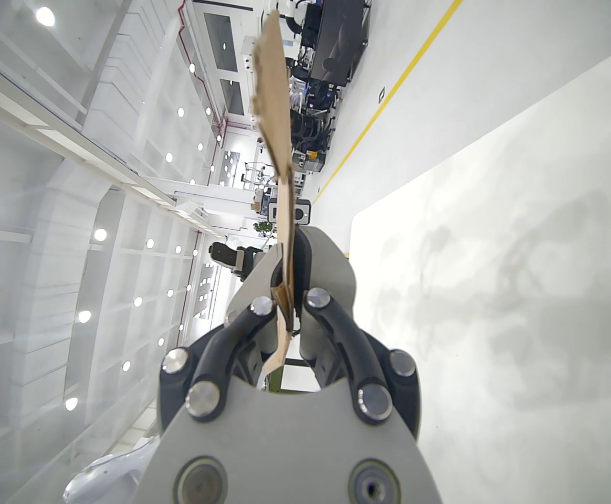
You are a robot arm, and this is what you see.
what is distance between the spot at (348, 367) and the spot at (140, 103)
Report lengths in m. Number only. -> 5.72
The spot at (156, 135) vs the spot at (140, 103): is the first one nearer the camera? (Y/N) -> N.
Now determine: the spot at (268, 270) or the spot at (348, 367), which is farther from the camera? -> spot at (268, 270)
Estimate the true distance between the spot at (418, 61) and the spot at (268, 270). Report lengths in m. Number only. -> 2.22
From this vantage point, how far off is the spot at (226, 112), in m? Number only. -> 7.45
